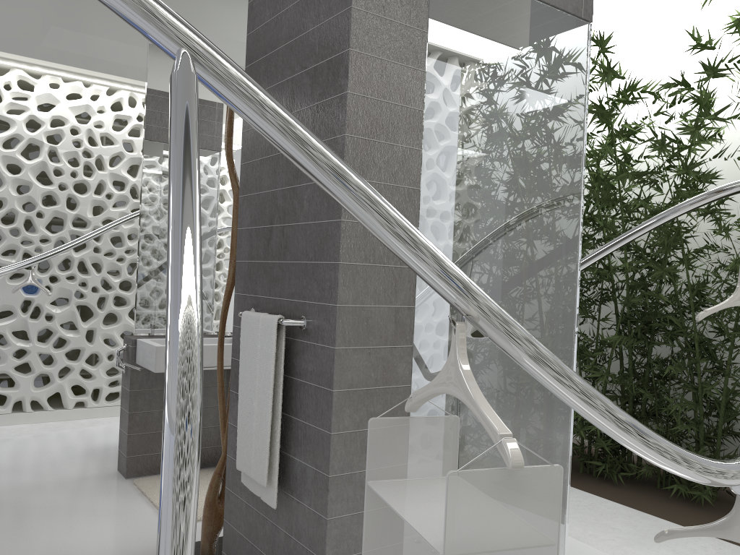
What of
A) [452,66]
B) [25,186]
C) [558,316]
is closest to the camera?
[452,66]

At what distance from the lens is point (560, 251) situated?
261 cm

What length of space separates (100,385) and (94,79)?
2839 millimetres

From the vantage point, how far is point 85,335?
5977 mm

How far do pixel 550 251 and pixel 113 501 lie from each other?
268cm

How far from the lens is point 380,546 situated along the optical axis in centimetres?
129

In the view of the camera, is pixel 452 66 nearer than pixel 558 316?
Yes

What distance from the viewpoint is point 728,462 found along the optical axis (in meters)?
1.44

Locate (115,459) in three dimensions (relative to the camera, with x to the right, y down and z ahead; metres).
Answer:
(-1.68, 1.21, 4.25)

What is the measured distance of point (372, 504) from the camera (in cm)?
128

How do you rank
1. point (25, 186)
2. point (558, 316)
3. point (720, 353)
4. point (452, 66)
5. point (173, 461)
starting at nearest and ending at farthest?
1. point (173, 461)
2. point (452, 66)
3. point (558, 316)
4. point (720, 353)
5. point (25, 186)

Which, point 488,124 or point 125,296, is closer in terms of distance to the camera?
point 488,124

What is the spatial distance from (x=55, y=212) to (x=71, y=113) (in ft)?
3.01

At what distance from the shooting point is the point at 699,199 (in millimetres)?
3054

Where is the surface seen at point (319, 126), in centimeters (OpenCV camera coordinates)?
(-17, -50, 213)

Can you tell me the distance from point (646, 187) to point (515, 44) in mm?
3709

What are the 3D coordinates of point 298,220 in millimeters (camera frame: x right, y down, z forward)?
(-250, -199, 2225)

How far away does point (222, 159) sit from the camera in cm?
430

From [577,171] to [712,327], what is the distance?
2826mm

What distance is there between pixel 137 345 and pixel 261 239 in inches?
70.7

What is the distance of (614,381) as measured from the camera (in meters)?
4.85

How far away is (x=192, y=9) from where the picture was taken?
19.8ft

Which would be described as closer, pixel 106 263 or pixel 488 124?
pixel 488 124
